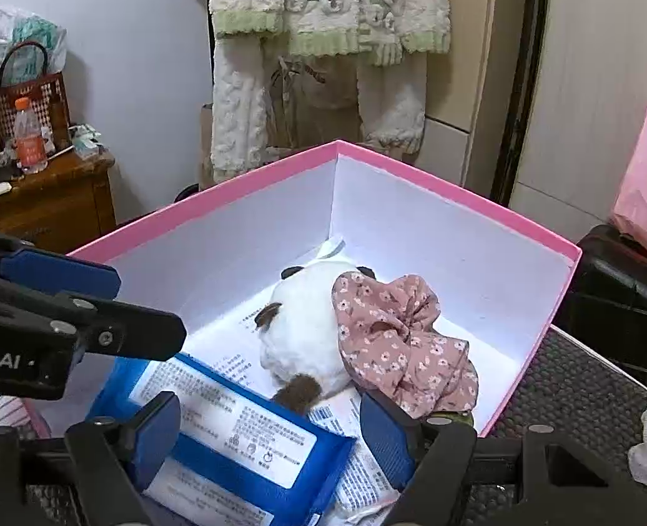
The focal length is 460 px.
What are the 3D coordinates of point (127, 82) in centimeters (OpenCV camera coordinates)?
(-58.0, -56.2, 125.4)

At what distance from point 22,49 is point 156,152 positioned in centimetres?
60.7

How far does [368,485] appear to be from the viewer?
0.220 m

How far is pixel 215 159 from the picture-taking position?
3.168ft

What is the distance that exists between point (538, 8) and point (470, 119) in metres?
0.386

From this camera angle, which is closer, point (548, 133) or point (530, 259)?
point (530, 259)

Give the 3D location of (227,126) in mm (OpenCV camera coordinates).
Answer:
(-193, -285, 923)

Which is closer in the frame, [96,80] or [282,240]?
[282,240]

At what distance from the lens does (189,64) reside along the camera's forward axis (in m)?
1.358

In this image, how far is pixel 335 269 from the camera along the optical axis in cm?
28.2

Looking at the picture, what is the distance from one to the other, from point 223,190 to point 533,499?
25.9cm

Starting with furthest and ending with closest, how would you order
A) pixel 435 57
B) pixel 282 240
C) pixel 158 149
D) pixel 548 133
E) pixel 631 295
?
pixel 158 149 → pixel 435 57 → pixel 548 133 → pixel 631 295 → pixel 282 240

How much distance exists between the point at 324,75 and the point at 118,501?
1.368 metres

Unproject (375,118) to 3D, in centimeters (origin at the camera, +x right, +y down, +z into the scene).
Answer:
(14.0, -37.9, 118.1)

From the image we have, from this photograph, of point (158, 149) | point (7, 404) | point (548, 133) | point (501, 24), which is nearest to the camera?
point (7, 404)

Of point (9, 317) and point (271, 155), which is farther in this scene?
point (271, 155)

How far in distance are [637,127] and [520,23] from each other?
442 mm

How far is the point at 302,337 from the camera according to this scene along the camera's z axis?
25.6 cm

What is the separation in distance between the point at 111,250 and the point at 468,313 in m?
0.257

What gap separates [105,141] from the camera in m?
1.299

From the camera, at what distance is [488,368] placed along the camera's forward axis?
322 millimetres

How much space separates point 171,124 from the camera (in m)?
1.421

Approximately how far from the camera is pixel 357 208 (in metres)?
0.379
